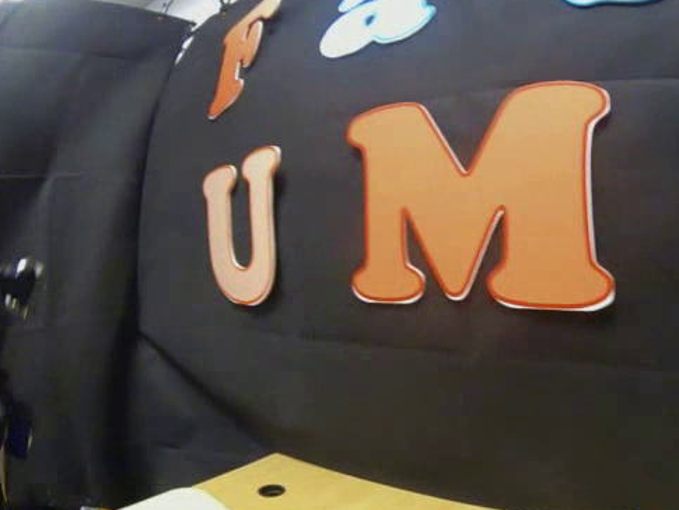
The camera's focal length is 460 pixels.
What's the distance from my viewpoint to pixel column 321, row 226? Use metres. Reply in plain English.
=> From the lens, pixel column 321, row 226 is about 0.715 metres away.
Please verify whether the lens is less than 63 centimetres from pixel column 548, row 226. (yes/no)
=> yes
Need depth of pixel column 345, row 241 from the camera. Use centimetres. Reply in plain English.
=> The distance between the lens and pixel column 345, row 241 is 68.0 centimetres.
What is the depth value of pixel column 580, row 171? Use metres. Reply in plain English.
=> The range from the camera to pixel column 580, row 171 is 0.441 metres.
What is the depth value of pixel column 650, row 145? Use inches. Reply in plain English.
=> From the viewpoint of this photo, pixel column 650, row 145 is 15.4 inches away.
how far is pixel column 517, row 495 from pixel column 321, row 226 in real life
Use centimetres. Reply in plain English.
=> The vector from pixel column 321, row 226 to pixel column 517, row 495 has a length of 55.8 centimetres.
